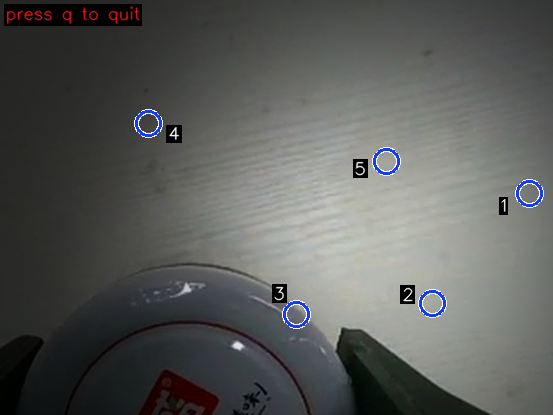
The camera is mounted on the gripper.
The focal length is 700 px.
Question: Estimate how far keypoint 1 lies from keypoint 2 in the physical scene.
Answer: roughly 5.2 centimetres

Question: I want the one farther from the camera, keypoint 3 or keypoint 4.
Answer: keypoint 4

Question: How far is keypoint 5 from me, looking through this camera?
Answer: roughly 25.2 centimetres

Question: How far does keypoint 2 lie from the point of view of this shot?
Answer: roughly 24.7 centimetres

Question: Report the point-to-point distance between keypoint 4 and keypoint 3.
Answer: roughly 14.6 centimetres

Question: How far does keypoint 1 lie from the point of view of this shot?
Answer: roughly 25.4 centimetres

